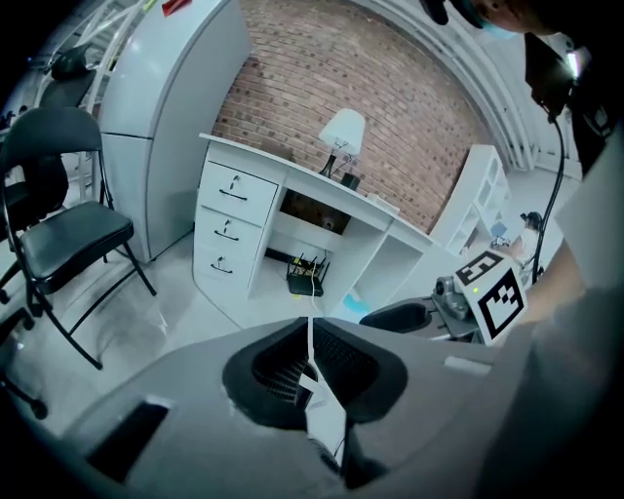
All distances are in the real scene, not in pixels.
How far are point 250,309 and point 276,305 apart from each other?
0.163m

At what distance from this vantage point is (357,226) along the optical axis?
95.9cm

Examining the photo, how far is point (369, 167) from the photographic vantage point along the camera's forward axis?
102.4 centimetres

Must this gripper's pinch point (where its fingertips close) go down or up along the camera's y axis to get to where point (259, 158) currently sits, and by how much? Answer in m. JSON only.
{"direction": "up", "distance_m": 0.370}

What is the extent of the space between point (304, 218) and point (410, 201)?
100.3 cm

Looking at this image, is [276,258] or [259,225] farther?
[276,258]

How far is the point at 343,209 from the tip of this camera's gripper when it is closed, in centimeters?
54.7

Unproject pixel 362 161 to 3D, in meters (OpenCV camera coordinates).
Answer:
(0.385, -0.653, 1.000)

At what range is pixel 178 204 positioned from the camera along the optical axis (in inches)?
28.87

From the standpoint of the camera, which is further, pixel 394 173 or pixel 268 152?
pixel 394 173

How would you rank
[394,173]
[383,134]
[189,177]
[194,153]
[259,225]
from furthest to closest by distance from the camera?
[394,173]
[383,134]
[189,177]
[194,153]
[259,225]

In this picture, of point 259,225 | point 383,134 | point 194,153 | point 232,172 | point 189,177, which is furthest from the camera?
point 383,134

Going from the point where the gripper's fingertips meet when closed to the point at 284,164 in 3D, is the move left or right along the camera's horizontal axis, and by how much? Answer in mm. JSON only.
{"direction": "left", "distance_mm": 108}

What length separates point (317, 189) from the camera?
21.70 inches

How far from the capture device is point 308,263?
1281 mm

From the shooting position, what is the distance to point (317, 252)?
1.202m

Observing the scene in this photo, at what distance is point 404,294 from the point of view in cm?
137.9

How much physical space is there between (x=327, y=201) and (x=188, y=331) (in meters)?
0.833

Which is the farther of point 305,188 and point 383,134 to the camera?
point 383,134

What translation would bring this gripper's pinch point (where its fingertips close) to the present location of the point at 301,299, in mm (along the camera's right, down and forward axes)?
(-78, 318, 865)

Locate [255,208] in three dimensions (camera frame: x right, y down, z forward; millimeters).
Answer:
(-220, -150, 546)

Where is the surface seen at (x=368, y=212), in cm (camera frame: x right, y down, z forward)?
(24.7, -14.6, 61.2)

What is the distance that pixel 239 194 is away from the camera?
0.510m

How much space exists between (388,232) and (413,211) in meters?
0.896

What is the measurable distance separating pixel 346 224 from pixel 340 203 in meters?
0.659

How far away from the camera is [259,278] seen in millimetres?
976

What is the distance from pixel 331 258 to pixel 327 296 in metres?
0.318
